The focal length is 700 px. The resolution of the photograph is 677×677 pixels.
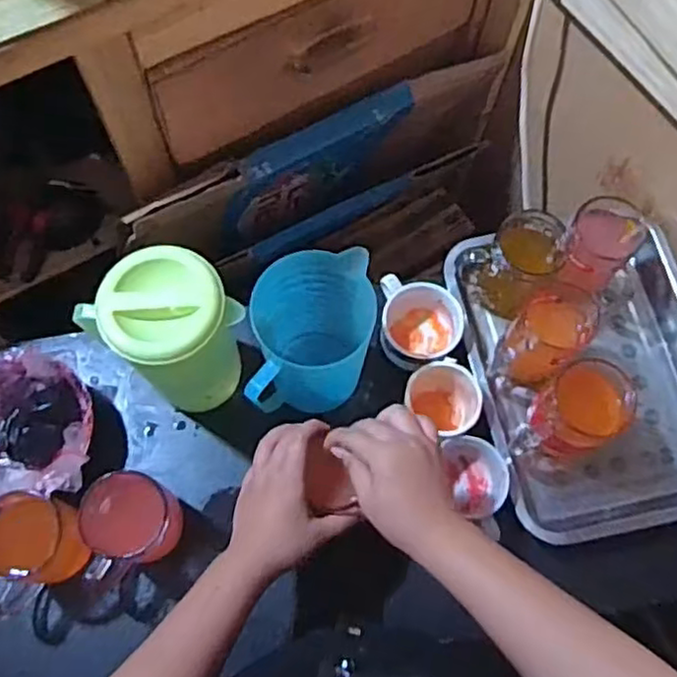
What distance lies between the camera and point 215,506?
0.745 meters

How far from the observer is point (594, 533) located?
711mm

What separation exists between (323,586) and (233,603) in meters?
0.198

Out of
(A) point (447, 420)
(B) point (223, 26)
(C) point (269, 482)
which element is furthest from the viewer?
(A) point (447, 420)

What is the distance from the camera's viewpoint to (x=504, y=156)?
100.1 centimetres

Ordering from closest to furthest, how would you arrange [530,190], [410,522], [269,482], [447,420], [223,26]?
[410,522]
[269,482]
[223,26]
[447,420]
[530,190]

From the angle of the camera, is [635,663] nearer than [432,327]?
Yes

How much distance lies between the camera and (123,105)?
69.9 centimetres

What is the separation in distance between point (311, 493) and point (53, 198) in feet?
1.595

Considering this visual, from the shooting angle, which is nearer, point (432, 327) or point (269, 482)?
point (269, 482)

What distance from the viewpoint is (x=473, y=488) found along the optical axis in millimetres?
743

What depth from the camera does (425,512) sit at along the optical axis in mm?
546

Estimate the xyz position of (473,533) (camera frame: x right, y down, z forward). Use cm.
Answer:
(10.4, 15.0, 53.7)

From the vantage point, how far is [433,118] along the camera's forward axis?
995mm

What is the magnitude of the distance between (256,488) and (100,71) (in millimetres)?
411

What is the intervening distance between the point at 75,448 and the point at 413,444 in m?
0.309

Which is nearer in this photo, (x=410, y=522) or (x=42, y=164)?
(x=410, y=522)

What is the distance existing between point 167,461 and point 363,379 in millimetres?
235

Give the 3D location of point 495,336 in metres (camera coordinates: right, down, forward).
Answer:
(0.181, -0.003, 0.812)

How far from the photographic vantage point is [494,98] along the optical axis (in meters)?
0.938

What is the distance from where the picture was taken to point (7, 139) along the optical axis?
0.813m

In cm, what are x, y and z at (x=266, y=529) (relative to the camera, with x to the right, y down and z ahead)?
(-6.1, 16.1, 58.4)

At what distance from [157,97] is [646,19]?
482 mm
